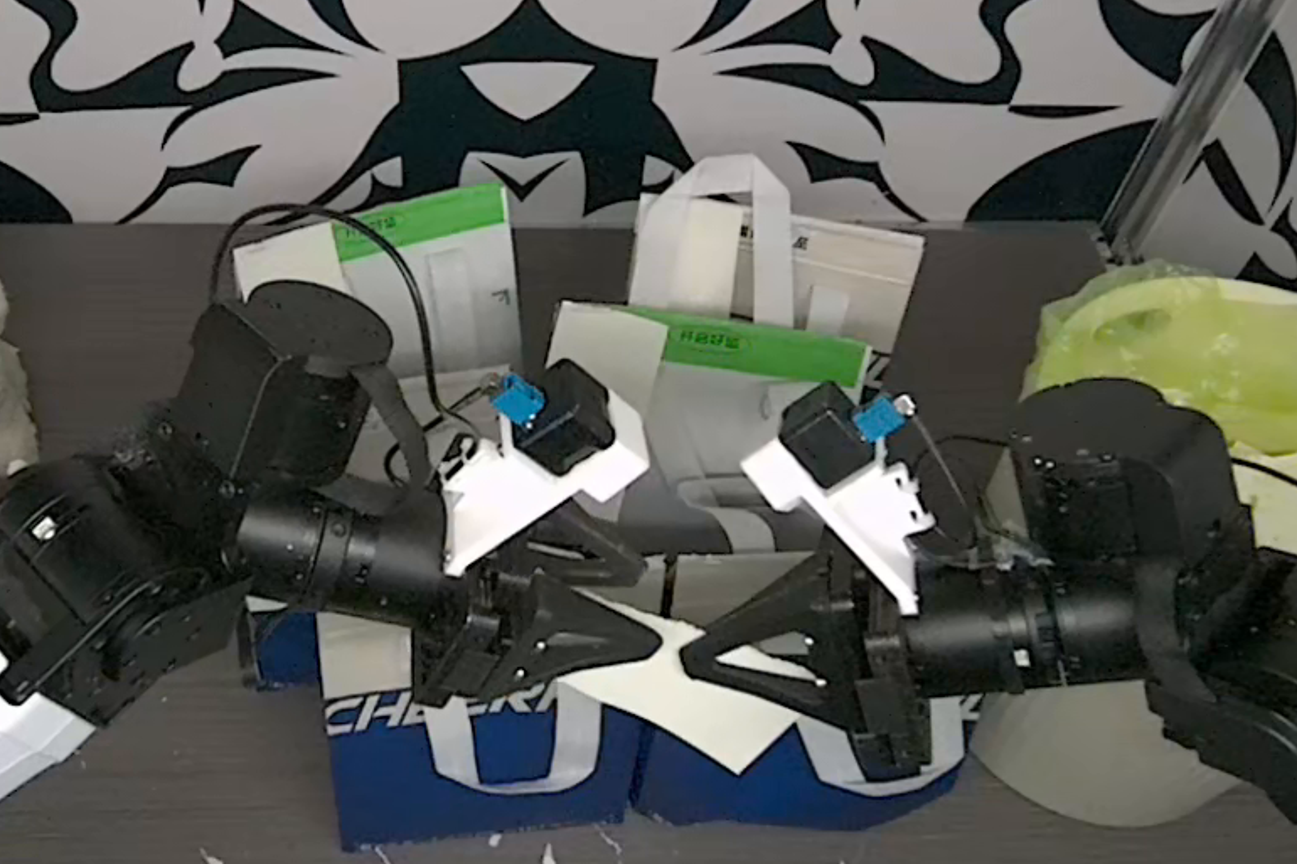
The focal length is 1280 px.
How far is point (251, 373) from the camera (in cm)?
43.8
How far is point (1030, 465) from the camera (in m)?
0.47
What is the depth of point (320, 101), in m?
1.18
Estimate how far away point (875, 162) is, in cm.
124.5
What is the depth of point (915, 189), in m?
1.27
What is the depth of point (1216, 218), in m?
1.15
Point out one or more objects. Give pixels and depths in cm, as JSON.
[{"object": "white blue back right bag", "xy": [716, 236], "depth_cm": 89.4}]
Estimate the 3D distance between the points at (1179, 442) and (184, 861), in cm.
68.3
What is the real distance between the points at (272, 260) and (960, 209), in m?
0.75
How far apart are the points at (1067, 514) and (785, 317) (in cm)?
38.7
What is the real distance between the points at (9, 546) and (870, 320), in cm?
64.0
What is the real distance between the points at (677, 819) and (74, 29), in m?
0.81
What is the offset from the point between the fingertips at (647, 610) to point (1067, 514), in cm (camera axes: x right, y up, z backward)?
14.1, 5.4, 9.4
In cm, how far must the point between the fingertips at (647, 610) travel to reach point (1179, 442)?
22.3
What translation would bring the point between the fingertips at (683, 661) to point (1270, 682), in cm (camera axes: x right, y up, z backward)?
17.0, 2.8, 15.2
